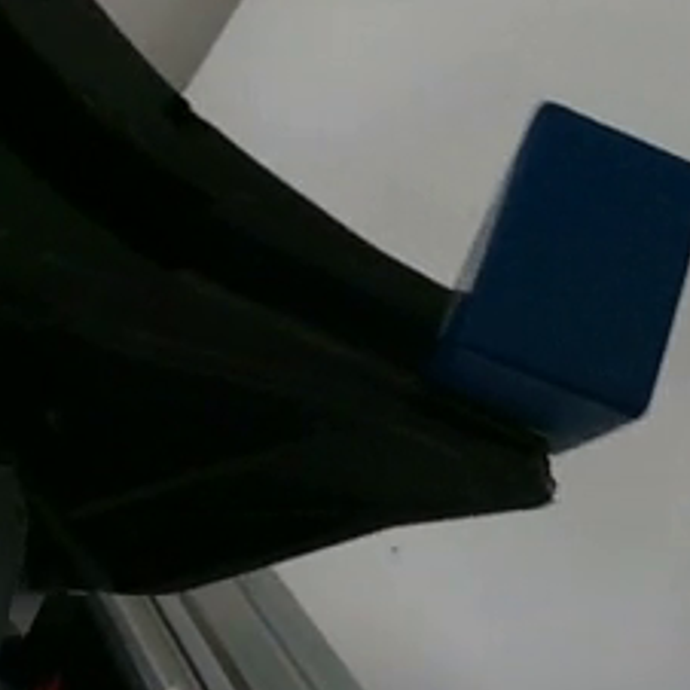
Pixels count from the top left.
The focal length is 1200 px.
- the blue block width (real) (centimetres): 3.1
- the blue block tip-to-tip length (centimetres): 4.6
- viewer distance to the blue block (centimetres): 17.5
